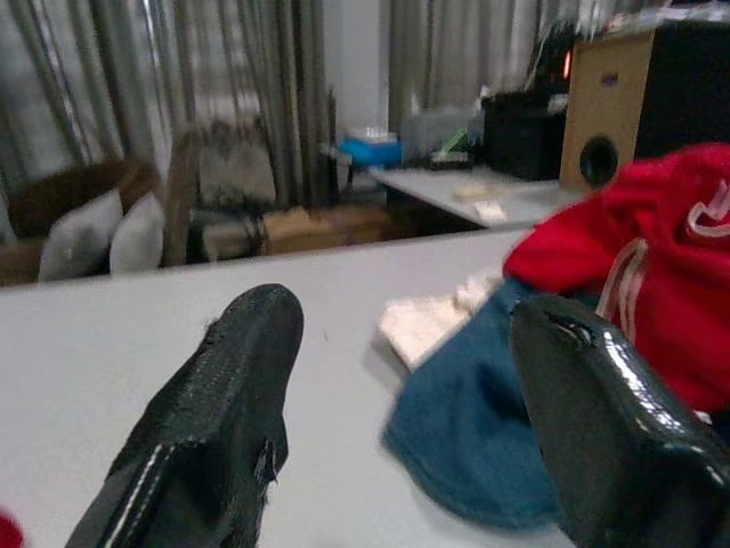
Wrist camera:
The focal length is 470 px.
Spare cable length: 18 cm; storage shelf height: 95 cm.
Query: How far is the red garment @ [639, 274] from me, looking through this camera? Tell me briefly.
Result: The depth is 31.7 cm.
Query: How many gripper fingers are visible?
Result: Two
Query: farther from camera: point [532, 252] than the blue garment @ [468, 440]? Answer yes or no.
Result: yes
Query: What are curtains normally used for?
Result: Covering windows and blocking light
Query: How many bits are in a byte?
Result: Eight
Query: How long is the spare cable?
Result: 18 cm
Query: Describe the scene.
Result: Two dark gripper fingers reach over a white tabletop with a pile of red, blue and pale fabric on the right. Behind it are another table holding various items, a wooden box with a round dark hole, and some cushions on the left. Long grey curtains hang along the back.
